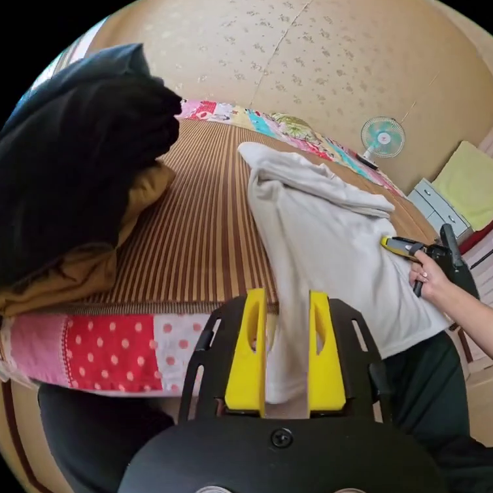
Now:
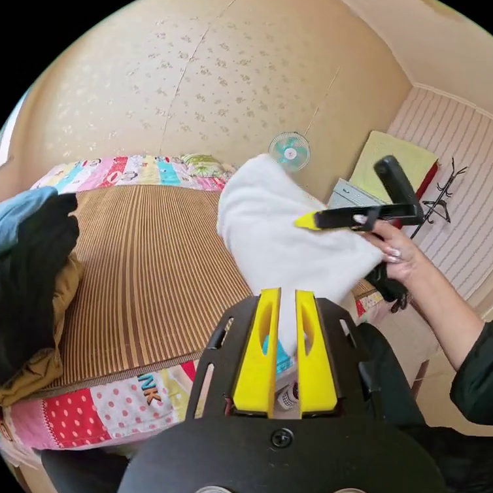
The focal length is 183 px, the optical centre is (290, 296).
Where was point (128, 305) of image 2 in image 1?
[229, 229]
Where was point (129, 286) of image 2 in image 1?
[230, 210]
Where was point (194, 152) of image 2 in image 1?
[286, 112]
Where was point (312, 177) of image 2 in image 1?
[397, 169]
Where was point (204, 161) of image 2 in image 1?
[297, 123]
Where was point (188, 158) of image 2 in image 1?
[280, 117]
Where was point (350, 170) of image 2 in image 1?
[435, 173]
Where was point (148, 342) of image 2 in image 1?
[252, 277]
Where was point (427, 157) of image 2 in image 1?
out of view
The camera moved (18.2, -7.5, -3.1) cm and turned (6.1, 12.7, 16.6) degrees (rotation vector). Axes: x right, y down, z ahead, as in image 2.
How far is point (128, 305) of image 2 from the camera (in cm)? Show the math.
Match in image 1: (229, 229)
Lens distortion: too large to triangulate
Estimated depth ≈ 36.3 cm
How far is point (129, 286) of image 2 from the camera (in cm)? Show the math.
Match in image 1: (230, 210)
Lens distortion: too large to triangulate
Estimated depth ≈ 39.9 cm
